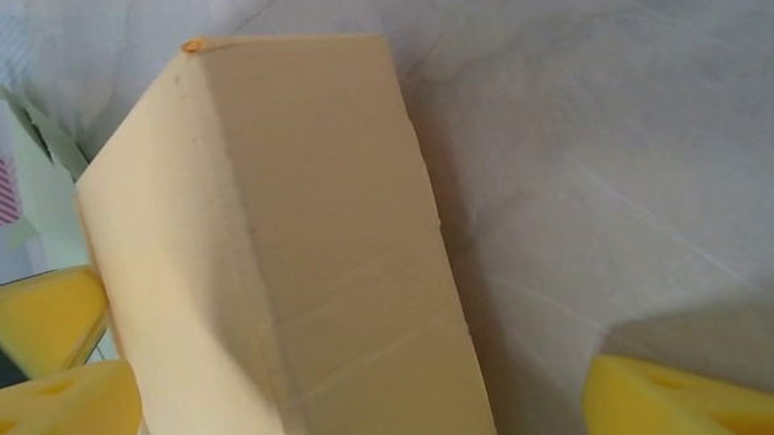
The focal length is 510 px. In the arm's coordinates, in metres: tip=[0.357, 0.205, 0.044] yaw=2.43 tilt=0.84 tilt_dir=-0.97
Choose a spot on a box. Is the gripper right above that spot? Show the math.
Box: at (318, 268)
Spot straight below the gripper: (359, 384)
Gap right in the picture ≈ -0.002 m
Gap up in the picture ≈ 0.024 m
Picture right, in the arm's axes = (cos(yaw), sin(yaw)) = (cos(2.43), sin(2.43)) = (-0.757, 0.653)
Picture up, in the arm's axes = (-sin(yaw), cos(yaw)) = (-0.653, -0.757)
Move = gap right × picture right + gap up × picture up = -0.002 × (-0.757, 0.653) + 0.024 × (-0.653, -0.757) = (-0.014, -0.019) m
Target = tip + move = (0.357, 0.205) + (-0.014, -0.019) = (0.343, 0.186) m
Length of the move = √((-0.014)² + (-0.019)²) = 0.024 m
Lined up (within 0.02 m)? 0.024 ≥ 0.02, so no
